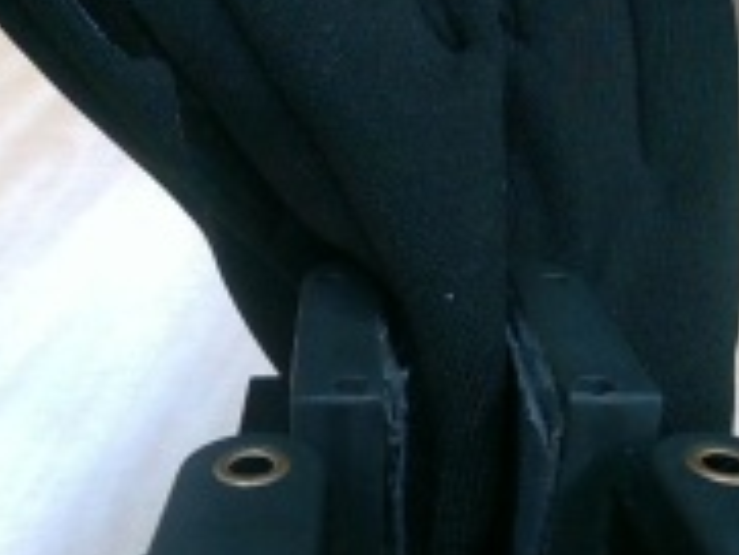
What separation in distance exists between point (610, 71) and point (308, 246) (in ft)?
0.155

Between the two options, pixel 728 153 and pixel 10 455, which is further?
pixel 10 455

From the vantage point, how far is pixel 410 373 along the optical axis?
9.8 cm

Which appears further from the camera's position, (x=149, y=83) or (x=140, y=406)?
(x=140, y=406)

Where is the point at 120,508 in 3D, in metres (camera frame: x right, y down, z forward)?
(-0.072, 0.067, 0.253)

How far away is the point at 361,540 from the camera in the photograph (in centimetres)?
8.6

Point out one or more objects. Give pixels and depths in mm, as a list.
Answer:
- black gloves (406, 116): 99 mm

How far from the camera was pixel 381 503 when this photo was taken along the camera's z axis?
0.085 metres

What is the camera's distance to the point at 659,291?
0.125 meters

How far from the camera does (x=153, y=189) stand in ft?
1.021

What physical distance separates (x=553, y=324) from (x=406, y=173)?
2.3 cm

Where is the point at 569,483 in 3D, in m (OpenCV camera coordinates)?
(0.019, 0.020, 0.084)

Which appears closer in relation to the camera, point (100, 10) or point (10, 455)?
point (100, 10)

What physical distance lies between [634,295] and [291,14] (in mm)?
61

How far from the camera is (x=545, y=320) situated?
0.317ft

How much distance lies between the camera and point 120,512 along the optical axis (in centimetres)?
25.2

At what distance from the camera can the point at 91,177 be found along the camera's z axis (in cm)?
31.2
